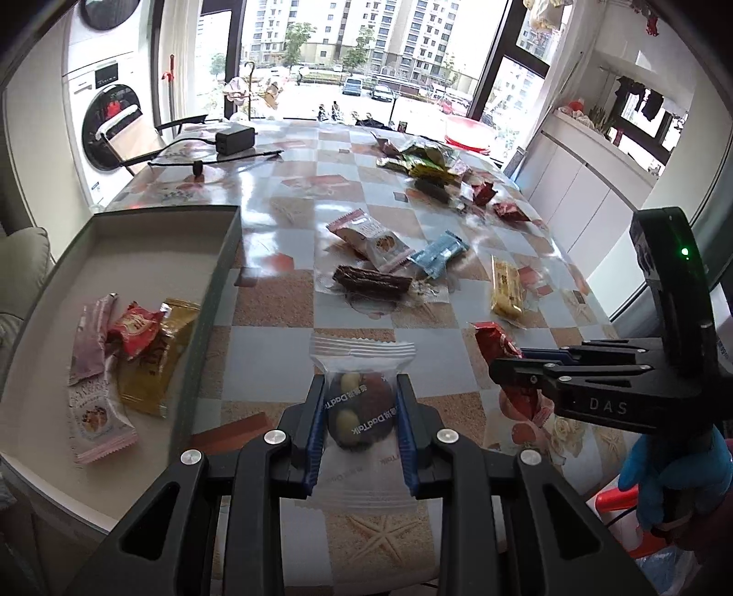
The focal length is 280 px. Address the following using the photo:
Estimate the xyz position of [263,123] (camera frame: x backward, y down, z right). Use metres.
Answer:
(-0.507, -0.430, -0.219)

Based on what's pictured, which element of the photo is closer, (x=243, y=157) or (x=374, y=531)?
(x=374, y=531)

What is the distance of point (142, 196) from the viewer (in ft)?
0.95

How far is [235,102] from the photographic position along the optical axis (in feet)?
3.71

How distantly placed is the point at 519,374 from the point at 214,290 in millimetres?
225

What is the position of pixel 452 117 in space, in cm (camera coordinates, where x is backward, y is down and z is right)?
(-149.0, -131.6, 62.6)

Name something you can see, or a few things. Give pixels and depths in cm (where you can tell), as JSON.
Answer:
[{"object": "black adapter", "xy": [235, 137], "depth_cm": 37.2}, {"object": "washing machine", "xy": [95, 116]}, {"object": "tray", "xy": [220, 274], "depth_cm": 20.4}, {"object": "chocolate wafer", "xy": [371, 279], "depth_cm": 24.2}, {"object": "white-and-pink packet", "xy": [371, 239], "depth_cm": 26.8}, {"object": "clear packet", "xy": [360, 390]}]

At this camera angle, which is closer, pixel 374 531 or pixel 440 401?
pixel 374 531

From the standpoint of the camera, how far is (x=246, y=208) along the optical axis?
29.8cm

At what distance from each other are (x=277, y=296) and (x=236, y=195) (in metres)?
0.18

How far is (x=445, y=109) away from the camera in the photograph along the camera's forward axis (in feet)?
5.70

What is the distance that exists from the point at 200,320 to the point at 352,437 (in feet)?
0.42

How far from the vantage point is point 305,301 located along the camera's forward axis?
0.761ft

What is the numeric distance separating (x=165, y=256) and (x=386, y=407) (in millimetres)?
257

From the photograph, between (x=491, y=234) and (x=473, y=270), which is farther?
(x=491, y=234)

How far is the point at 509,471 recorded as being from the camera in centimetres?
6.3

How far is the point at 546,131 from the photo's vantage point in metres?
1.36

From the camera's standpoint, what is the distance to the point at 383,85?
67.87 inches
